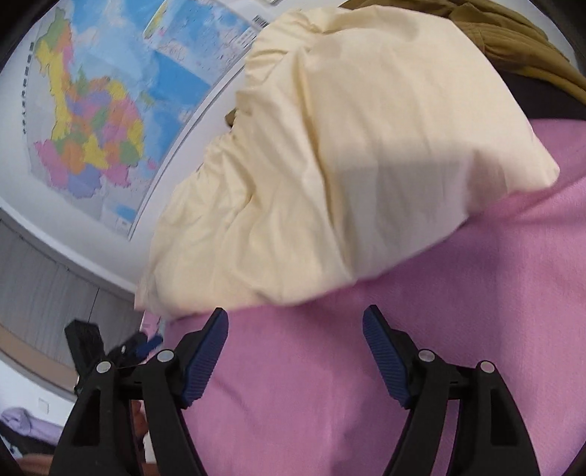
Estimate the real-world distance between the point at (259, 406) and the point at (278, 360).

~4.5cm

Which of the point at (252, 328) or the point at (278, 360) is the shorter distance from the camera?

the point at (278, 360)

What is the distance between the camera and the point at (102, 285)?

~113.4cm

